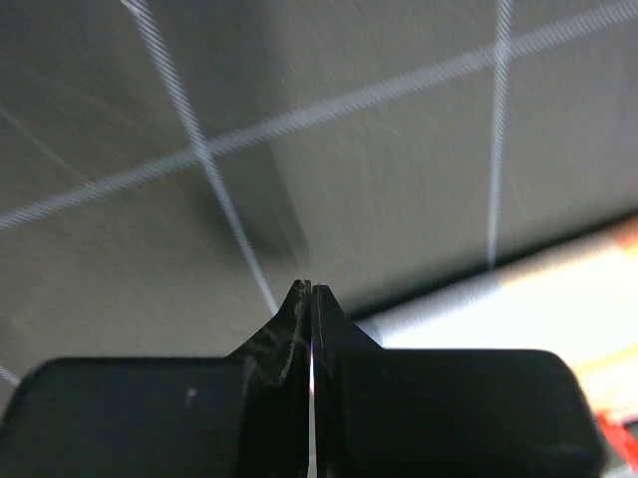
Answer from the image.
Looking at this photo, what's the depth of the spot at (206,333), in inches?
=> The camera is 6.5 inches from the spot at (206,333).
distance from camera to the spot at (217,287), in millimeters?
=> It's about 154 millimeters away.
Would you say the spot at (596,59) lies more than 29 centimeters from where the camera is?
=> Nope.
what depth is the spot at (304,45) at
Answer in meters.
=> 0.113 meters.
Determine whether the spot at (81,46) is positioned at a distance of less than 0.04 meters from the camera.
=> Nope.
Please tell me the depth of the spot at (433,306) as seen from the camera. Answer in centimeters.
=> The depth is 19.0 centimeters.
